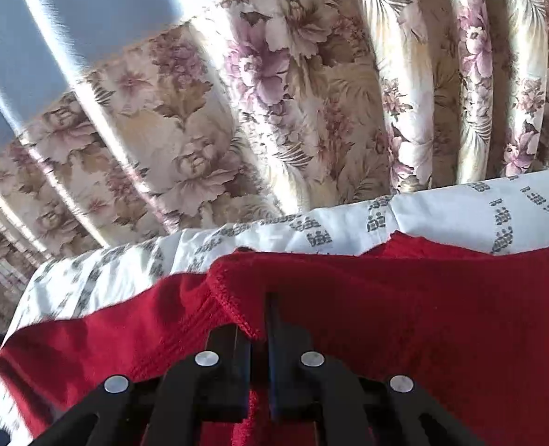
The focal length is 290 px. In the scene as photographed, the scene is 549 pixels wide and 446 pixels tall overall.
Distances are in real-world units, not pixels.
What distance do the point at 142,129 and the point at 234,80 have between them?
171mm

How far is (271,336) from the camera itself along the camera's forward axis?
0.292 feet

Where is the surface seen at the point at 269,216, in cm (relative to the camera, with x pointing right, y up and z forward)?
(-0.9, 1.2, 57.6)

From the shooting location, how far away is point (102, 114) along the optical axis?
0.349 meters

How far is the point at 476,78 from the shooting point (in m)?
0.275

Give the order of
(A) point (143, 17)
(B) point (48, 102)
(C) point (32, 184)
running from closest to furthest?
(A) point (143, 17) < (B) point (48, 102) < (C) point (32, 184)

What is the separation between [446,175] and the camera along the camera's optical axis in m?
0.433

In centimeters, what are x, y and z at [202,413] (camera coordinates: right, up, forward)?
(-1.8, -4.9, 6.0)

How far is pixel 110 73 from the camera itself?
32.4 cm

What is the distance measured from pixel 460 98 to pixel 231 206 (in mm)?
457

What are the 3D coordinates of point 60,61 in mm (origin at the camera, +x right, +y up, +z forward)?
(-318, 252, 294)

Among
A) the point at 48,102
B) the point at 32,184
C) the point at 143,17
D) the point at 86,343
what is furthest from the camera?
the point at 32,184

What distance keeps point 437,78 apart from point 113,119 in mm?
483

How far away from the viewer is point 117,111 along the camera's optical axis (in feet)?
1.169

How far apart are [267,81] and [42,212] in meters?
0.643

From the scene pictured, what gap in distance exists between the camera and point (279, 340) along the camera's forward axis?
0.286ft

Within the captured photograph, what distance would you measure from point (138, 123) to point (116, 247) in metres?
0.197

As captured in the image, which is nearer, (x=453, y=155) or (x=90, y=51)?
(x=90, y=51)

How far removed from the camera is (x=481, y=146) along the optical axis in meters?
0.341

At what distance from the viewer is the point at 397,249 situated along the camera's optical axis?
0.235 meters

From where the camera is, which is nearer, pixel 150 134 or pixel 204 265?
pixel 204 265

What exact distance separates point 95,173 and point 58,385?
450 mm

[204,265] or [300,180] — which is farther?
[300,180]
